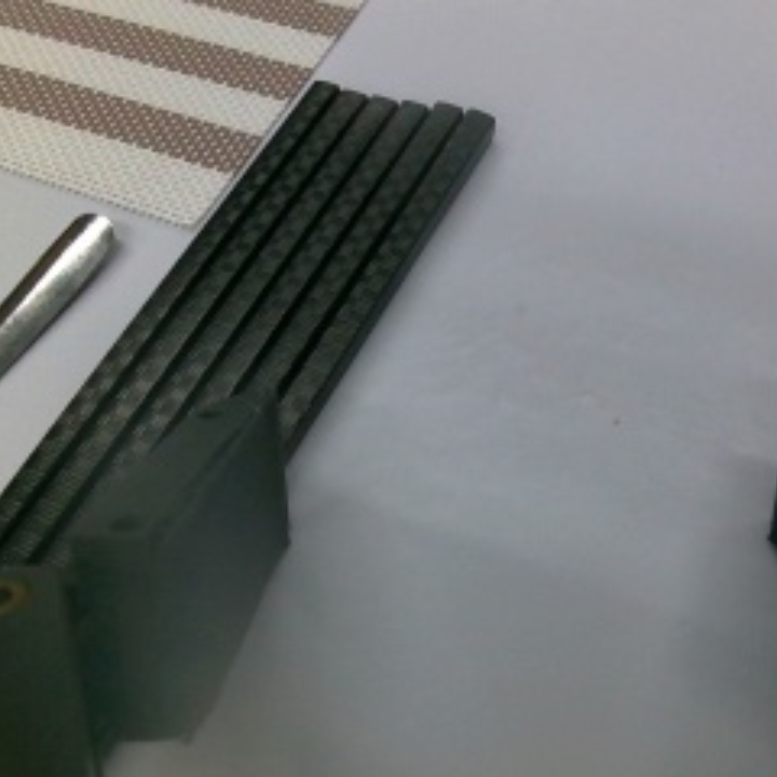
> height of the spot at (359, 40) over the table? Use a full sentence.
Measured up from the table, the spot at (359, 40) is at 0.000 metres.
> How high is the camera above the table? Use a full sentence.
The lens's height over the table is 0.103 metres.
